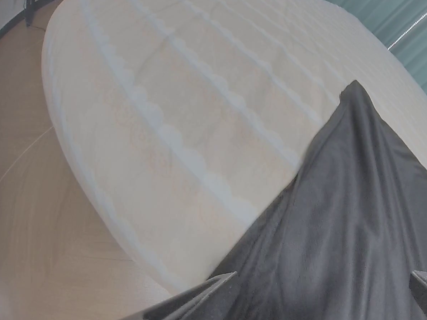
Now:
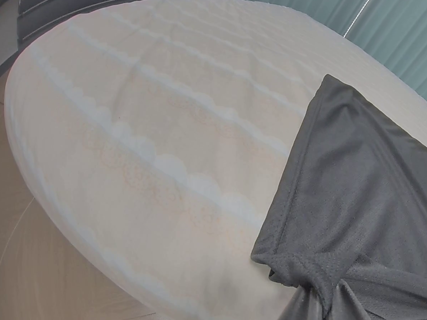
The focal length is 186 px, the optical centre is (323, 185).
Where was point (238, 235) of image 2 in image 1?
[209, 211]
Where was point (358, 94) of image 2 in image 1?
[373, 108]
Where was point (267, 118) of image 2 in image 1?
[273, 113]
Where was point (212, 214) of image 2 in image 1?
[192, 186]
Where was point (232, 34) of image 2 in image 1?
[271, 24]
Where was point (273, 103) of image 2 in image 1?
[284, 99]
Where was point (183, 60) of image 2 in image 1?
[214, 40]
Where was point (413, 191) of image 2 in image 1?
[400, 218]
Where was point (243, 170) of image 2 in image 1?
[232, 155]
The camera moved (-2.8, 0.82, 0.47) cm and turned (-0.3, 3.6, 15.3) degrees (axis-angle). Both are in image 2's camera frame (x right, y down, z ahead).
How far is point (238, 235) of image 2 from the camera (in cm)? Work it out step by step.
Match in image 1: (209, 211)
Lens distortion: too large to triangulate
Depth ≈ 11.2 cm
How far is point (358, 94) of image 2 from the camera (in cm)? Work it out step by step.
Match in image 1: (373, 108)
Lens distortion: too large to triangulate
Depth ≈ 33.0 cm
